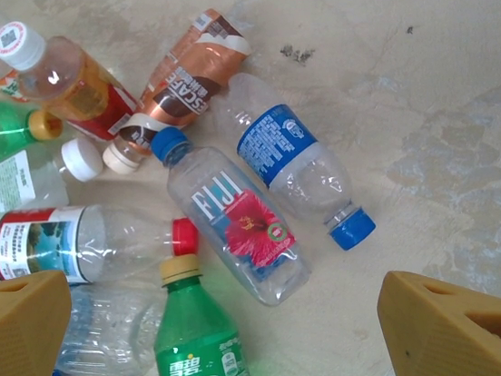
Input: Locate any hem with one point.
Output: I don't see any hem in this image.
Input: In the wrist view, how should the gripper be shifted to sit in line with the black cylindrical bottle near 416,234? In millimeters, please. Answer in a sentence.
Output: No black cylindrical bottle in view, so I can't say.
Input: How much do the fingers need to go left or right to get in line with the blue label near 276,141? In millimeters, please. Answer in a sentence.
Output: The left-right offset of the blue label near 276,141 with respect to the end effector is 37 millimeters to the right.
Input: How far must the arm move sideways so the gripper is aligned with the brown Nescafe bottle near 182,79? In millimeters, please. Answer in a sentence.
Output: The lateral shift required before the jaws line up with the brown Nescafe bottle near 182,79 is 35 millimeters to the left.
